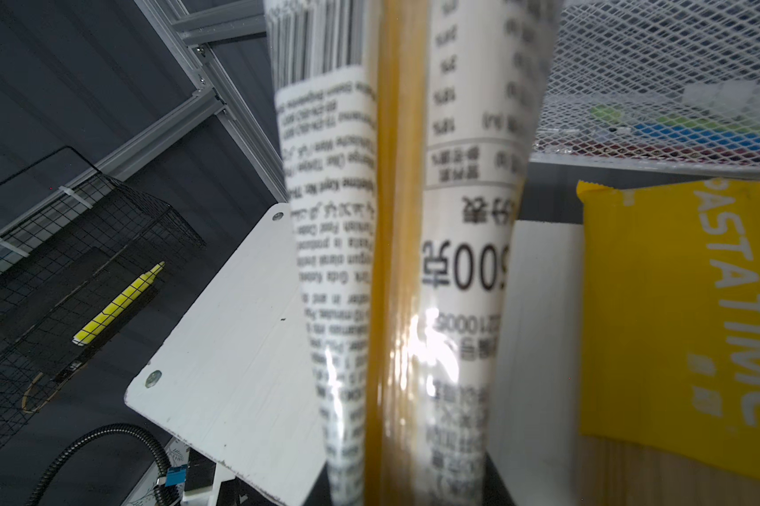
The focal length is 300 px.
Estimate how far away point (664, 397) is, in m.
0.114
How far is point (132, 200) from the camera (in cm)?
48.6
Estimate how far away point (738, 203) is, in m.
0.143
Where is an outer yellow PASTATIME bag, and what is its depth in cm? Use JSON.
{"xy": [707, 379], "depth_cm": 11.2}
